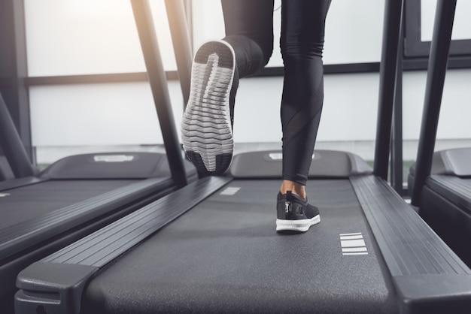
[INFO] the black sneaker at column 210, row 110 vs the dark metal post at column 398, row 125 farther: The dark metal post.
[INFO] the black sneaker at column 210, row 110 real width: 0.1 m.
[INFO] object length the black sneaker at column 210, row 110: 0.3 m.
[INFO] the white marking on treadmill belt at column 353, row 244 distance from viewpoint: 1.4 m.
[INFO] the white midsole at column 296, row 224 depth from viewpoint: 1.5 m.
